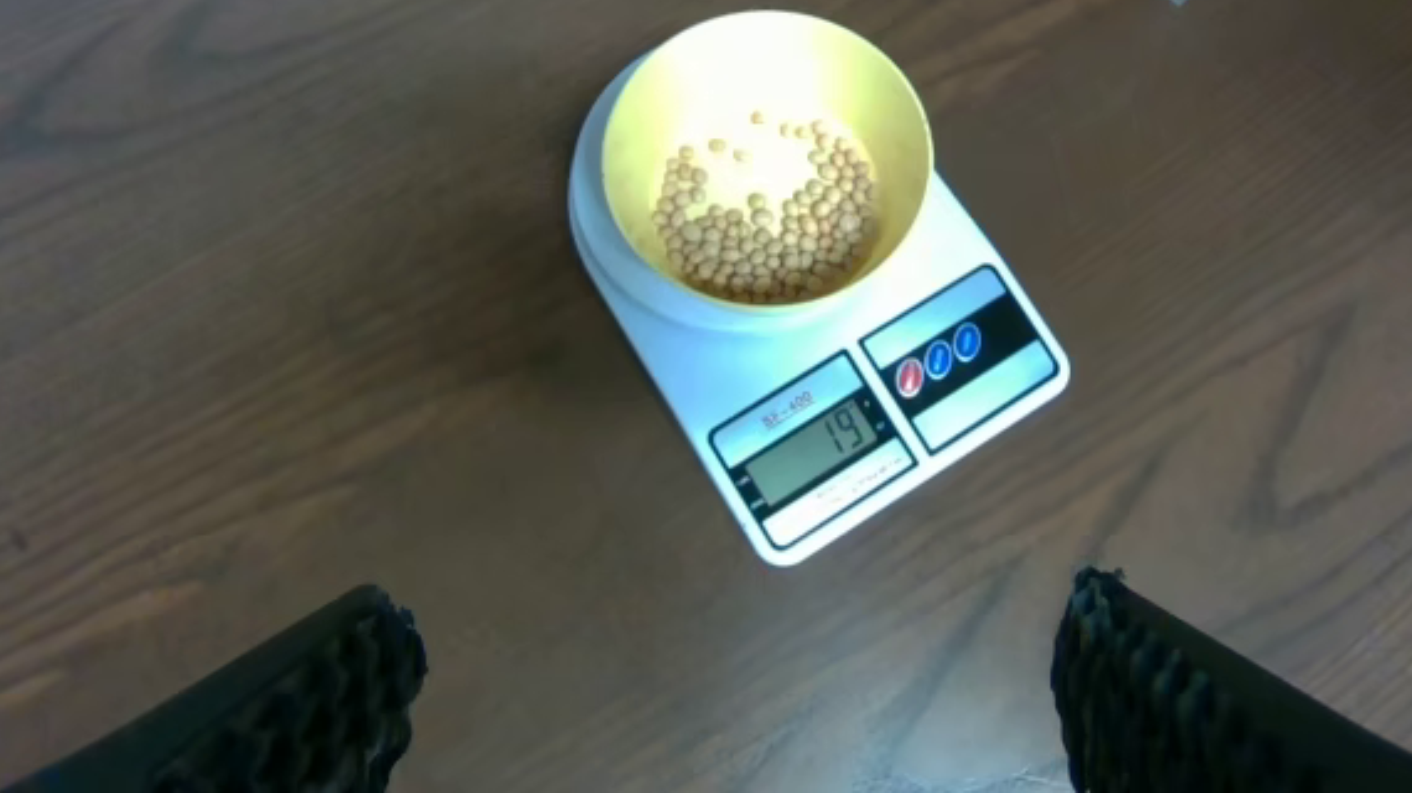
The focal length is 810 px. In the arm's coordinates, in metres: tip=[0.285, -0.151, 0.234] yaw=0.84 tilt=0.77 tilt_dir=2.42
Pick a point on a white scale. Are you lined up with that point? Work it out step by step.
White scale: pixel (836, 400)
Spot straight below the gripper: (742, 620)
Offset right in the image ≈ 0.038 m
Offset up in the image ≈ 0.085 m
Image right, in the arm's axes = (cos(yaw), sin(yaw)) = (cos(0.84), sin(0.84)) = (0.667, 0.745)
Image up, in the arm's axes = (-sin(yaw), cos(yaw)) = (-0.745, 0.667)
Move = offset right × image right + offset up × image up = 0.038 × (0.667, 0.745) + 0.085 × (-0.745, 0.667) = (-0.038, 0.085) m
New position = tip + move = (0.285, -0.151) + (-0.038, 0.085) = (0.247, -0.066) m
Distance to move = √((-0.038)² + 0.085²) = 0.093 m
Lined up (within 0.02 m)? 0.093 ≥ 0.02, so no
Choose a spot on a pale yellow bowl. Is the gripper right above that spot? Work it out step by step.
Pale yellow bowl: pixel (786, 65)
Spot straight below the gripper: (742, 620)
Offset right in the image ≈ 0.018 m
Offset up in the image ≈ 0.209 m
Image right, in the arm's axes = (cos(yaw), sin(yaw)) = (cos(0.84), sin(0.84)) = (0.667, 0.745)
Image up, in the arm's axes = (-sin(yaw), cos(yaw)) = (-0.745, 0.667)
Move = offset right × image right + offset up × image up = 0.018 × (0.667, 0.745) + 0.209 × (-0.745, 0.667) = (-0.144, 0.153) m
New position = tip + move = (0.285, -0.151) + (-0.144, 0.153) = (0.141, 0.002) m
Distance to move = √((-0.144)² + 0.153²) = 0.210 m
Lined up (within 0.02 m)? 0.210 ≥ 0.02, so no
